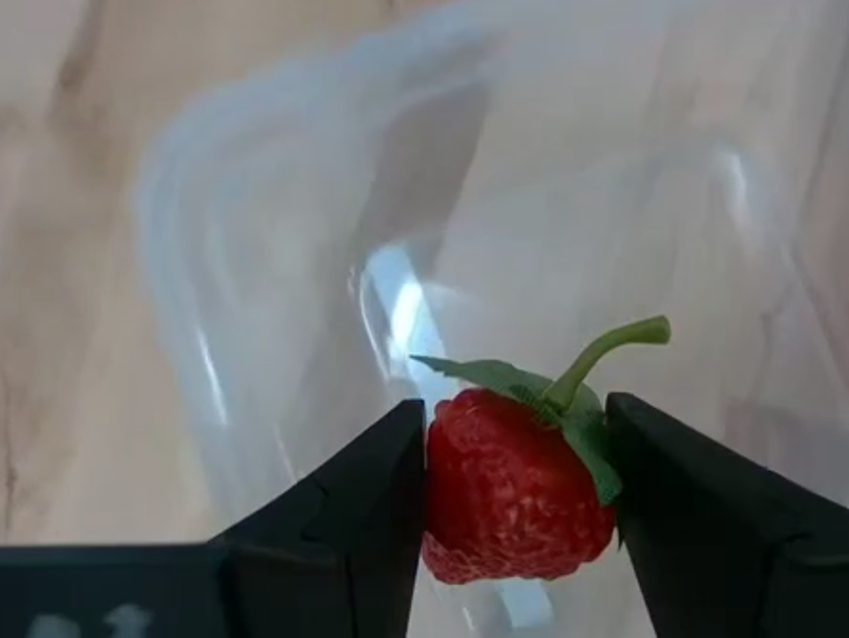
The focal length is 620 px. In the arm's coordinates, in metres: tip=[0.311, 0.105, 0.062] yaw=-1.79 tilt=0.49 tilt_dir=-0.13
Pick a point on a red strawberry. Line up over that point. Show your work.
Red strawberry: pixel (507, 498)
Going straight down, the gripper lands at: (514, 424)
Offset right in the picture ~ -0.002 m
Offset up in the picture ~ -0.009 m
Picture right, in the arm's axes = (cos(yaw), sin(yaw)) = (cos(-1.79), sin(-1.79)) = (-0.217, -0.976)
Picture up, in the arm's axes = (-sin(yaw), cos(yaw)) = (0.976, -0.217)
Move = offset right * picture right + offset up * picture up = -0.002 * (-0.217, -0.976) + (-0.009) * (0.976, -0.217) = (-0.008, 0.004) m
Goal = tip + move = (0.311, 0.105) + (-0.008, 0.004) = (0.303, 0.109) m
Length of the move = sqrt((-0.008)**2 + 0.004**2) = 0.009 m
Lined up already (within 0.02 m)? 0.009 < 0.02, so yes
